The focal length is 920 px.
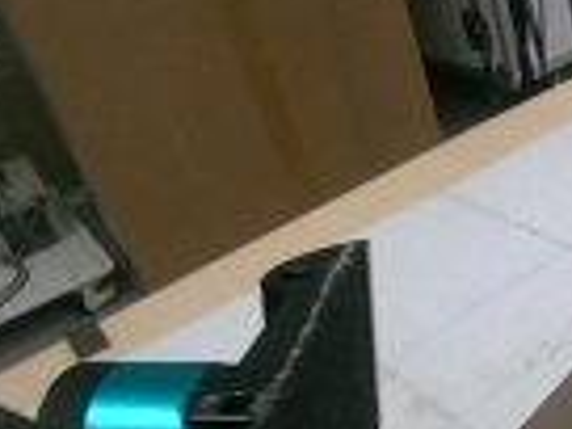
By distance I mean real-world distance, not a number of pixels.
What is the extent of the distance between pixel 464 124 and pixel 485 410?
1.987 m

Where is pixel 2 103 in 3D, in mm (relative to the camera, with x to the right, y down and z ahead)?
(-673, -270, 2529)

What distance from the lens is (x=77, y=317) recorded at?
2.035 m

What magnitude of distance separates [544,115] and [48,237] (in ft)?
5.737

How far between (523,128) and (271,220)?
1368 millimetres

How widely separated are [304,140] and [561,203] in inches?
59.19

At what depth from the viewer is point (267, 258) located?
0.632 m

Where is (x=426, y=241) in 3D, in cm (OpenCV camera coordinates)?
(8.4, 1.6, 54.6)

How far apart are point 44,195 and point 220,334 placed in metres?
1.807

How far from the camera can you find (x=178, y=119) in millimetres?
1922

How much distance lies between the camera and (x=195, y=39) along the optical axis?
1.891m

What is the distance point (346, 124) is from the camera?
6.704 feet

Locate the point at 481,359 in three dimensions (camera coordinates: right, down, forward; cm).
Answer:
(9.2, 6.9, 42.4)

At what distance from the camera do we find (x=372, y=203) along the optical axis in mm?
662

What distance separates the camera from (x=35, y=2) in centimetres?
178.6

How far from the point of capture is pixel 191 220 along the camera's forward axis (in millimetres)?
1987

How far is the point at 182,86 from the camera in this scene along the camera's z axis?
6.256 feet
